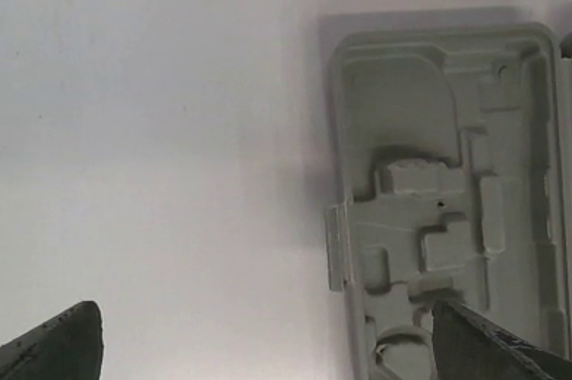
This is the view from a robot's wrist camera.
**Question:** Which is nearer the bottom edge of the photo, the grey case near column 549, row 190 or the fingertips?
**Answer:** The fingertips.

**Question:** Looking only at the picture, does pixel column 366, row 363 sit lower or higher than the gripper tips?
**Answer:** Lower.

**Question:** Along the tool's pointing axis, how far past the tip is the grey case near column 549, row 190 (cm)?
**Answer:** 13.3 centimetres.

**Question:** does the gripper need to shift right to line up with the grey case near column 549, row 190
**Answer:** Yes.

